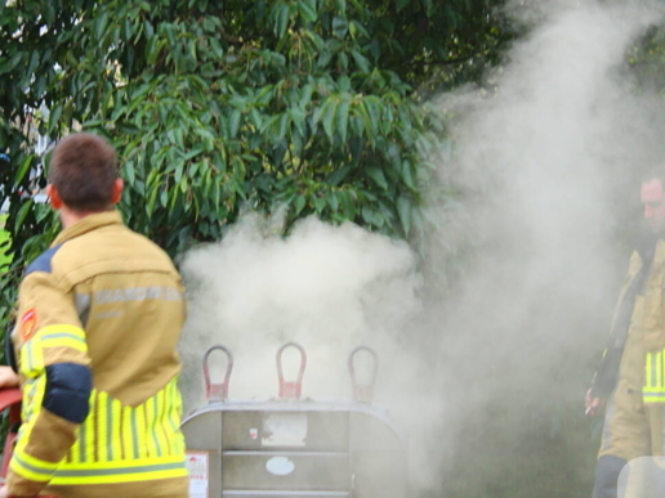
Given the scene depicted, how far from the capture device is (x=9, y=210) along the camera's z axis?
1344 cm

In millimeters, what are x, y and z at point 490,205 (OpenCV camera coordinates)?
(799, -222, 14043)

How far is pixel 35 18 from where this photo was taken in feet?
42.8

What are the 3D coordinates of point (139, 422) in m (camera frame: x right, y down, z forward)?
(-0.47, 0.42, 6.70)

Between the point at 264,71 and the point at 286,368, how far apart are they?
1.64 m

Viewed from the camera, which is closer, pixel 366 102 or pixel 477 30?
pixel 366 102

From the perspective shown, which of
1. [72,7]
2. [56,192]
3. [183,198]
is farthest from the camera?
[72,7]

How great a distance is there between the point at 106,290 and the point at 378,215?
5.09 meters

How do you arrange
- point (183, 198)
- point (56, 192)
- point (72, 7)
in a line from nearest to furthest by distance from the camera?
1. point (56, 192)
2. point (183, 198)
3. point (72, 7)

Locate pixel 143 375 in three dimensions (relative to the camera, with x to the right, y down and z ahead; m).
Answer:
(-0.46, 0.31, 6.71)

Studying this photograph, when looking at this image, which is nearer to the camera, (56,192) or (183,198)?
(56,192)

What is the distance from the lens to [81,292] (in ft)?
21.3

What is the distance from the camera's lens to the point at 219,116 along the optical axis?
11.5 metres

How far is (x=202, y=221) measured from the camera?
471 inches

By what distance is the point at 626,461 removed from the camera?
1105cm

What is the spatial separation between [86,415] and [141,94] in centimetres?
551

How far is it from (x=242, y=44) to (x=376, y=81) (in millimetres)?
898

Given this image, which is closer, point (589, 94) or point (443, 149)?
point (443, 149)

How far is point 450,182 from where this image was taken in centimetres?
1303

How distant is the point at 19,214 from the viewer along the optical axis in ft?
42.6

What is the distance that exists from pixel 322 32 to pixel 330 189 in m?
1.31

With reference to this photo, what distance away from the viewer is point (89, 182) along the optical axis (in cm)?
673

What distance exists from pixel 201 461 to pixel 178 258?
341 centimetres
